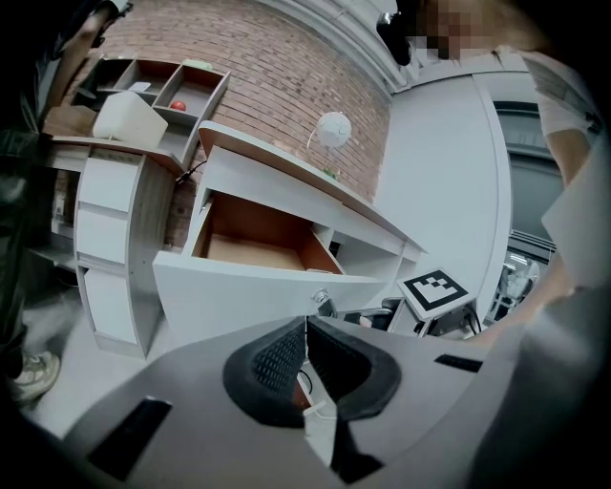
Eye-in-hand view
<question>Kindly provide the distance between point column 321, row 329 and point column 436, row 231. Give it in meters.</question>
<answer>approximately 1.224 meters</answer>
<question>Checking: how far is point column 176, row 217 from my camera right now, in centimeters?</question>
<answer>approximately 59.6 centimeters</answer>
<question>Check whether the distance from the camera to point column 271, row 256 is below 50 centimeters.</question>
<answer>yes</answer>
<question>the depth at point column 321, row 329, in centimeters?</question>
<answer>approximately 8.7 centimeters</answer>
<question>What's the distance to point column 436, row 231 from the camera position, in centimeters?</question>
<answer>approximately 83.6 centimeters</answer>
